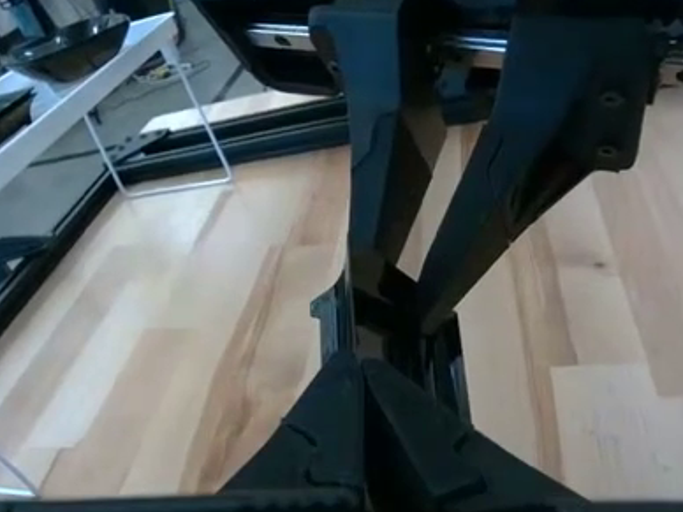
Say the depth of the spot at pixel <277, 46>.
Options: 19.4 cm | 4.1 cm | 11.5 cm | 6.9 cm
19.4 cm
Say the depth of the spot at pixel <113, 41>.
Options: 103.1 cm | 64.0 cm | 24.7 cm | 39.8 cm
39.8 cm
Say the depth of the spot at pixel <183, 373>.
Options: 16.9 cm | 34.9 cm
34.9 cm
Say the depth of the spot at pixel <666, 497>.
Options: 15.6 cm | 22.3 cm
22.3 cm
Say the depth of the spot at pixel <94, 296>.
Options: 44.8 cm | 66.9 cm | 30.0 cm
44.8 cm
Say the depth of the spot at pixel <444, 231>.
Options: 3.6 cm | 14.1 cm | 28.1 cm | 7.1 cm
14.1 cm
